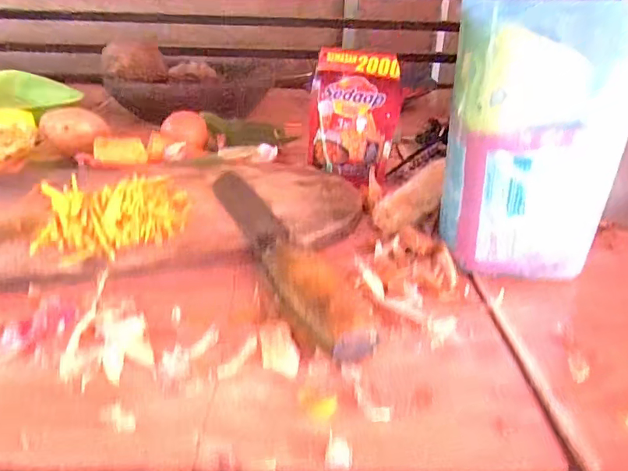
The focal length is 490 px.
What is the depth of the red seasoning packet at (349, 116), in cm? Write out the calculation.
Endpoints: (357, 50), (357, 184)
True size ≈ 12.0 cm
Size in the image = 184 - 50 = 134 px
Distance = focal length · true size / size in the image = 490 · 12.0 / 134 = 43.9 cm
